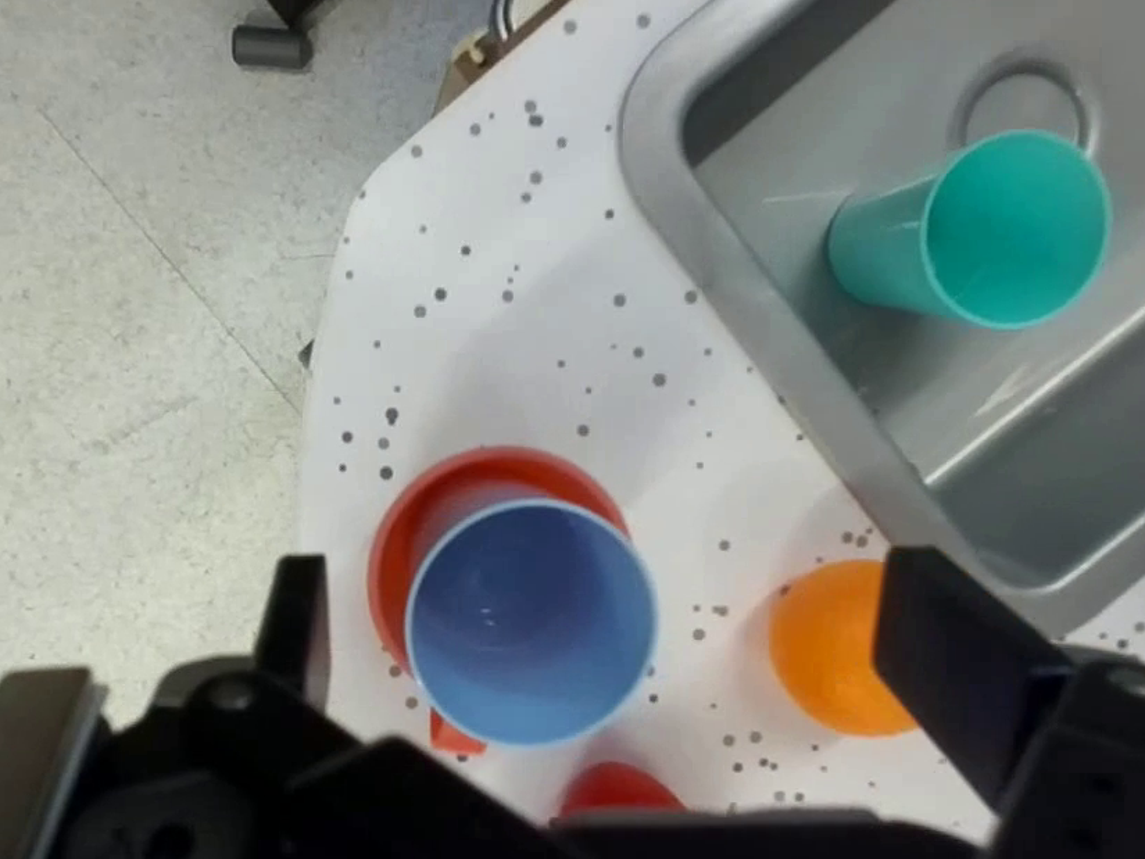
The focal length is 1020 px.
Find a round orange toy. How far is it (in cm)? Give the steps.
Location: (833, 651)
Opposite edges: (817, 568), (851, 734)
Apparent size = sqrt((851 - 817)**2 + (734 - 568)**2) = 169 px
Actual size ~ 4.0 cm
Depth = focal length * actual size / apparent size = 1020 * 4.0 / 169 = 24.1 cm
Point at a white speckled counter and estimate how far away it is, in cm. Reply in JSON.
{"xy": [519, 321], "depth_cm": 25.7}
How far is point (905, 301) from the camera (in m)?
0.287
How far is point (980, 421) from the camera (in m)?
0.319
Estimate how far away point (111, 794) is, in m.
0.108
